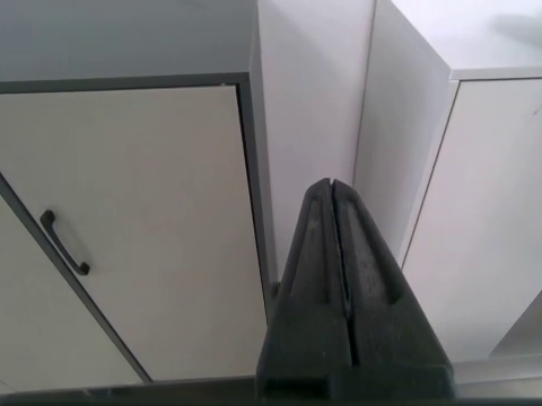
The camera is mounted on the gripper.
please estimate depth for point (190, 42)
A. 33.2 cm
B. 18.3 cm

A.

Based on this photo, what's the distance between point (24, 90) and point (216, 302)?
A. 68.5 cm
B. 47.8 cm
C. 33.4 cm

C.

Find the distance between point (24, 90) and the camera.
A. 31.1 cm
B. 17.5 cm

A.

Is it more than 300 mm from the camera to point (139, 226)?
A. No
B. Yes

B.

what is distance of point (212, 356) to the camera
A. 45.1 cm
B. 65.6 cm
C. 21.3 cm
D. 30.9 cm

B.

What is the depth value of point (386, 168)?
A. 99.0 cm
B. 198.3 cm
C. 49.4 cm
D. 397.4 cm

C.

